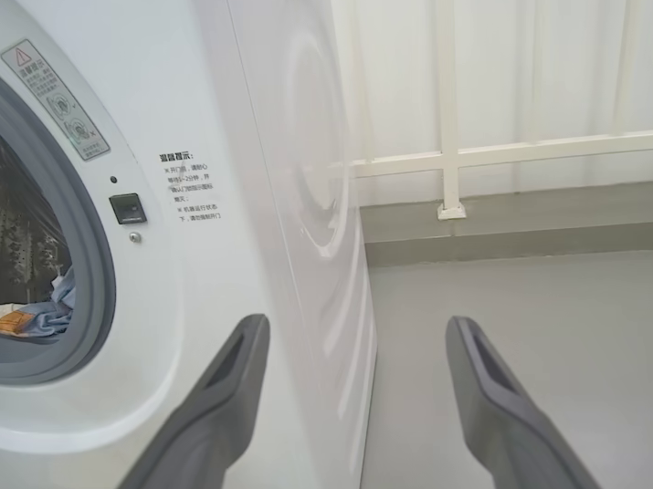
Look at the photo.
Between the white railing near column 628, row 142 and pixel column 35, row 84, the one that comes first in depth is pixel column 35, row 84.
The low grey kerb near column 628, row 215 is at a depth of 38.3 inches.
As far as I can tell, pixel column 639, row 237 is 37.6 inches from the camera.
